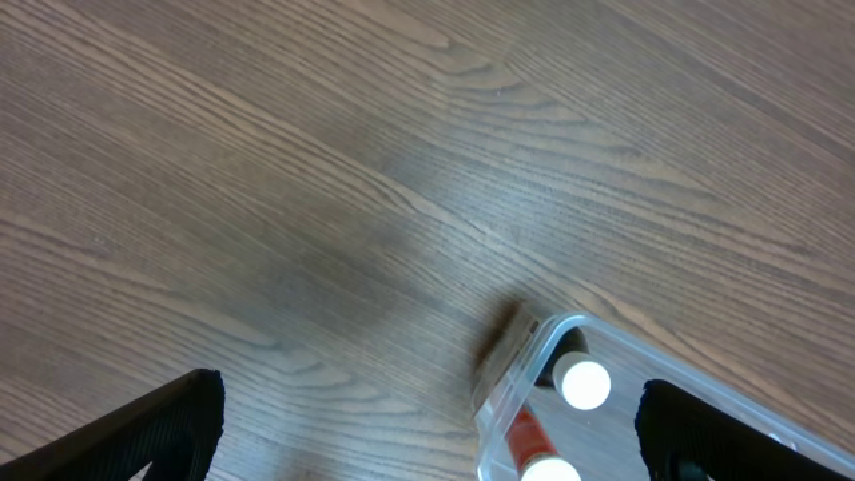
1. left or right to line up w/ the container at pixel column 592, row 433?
right
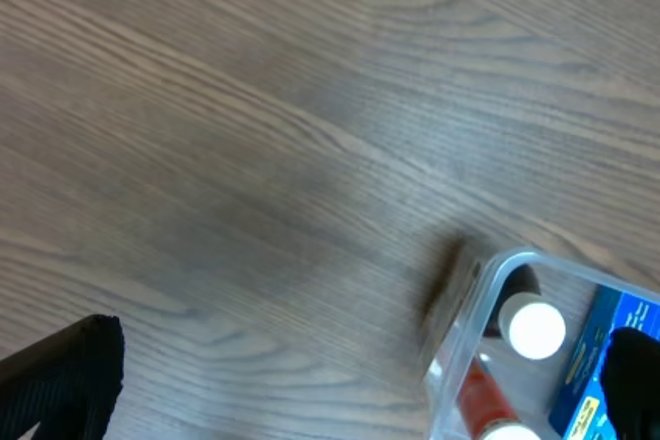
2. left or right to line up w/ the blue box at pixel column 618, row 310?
right
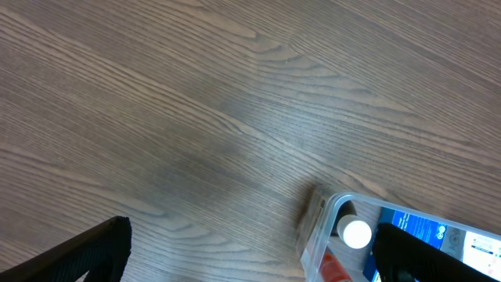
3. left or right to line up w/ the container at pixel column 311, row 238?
right
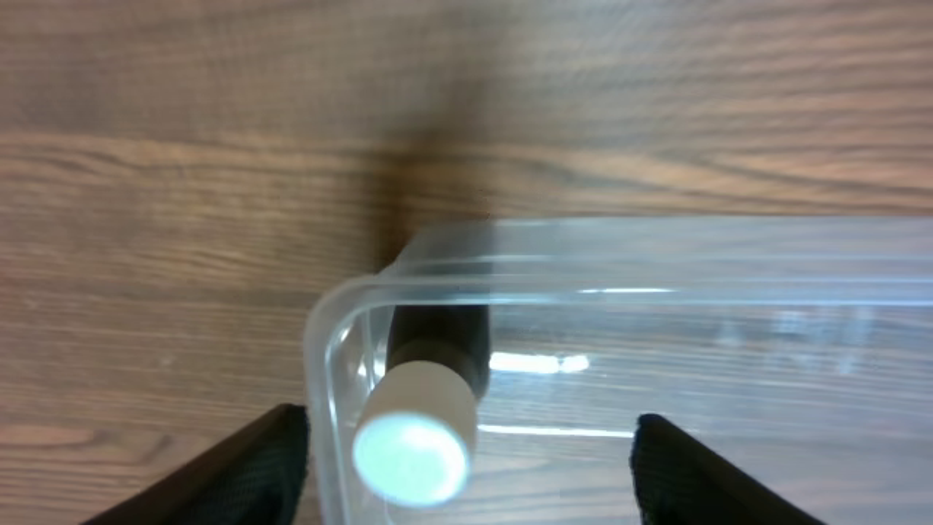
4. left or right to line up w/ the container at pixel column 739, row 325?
right
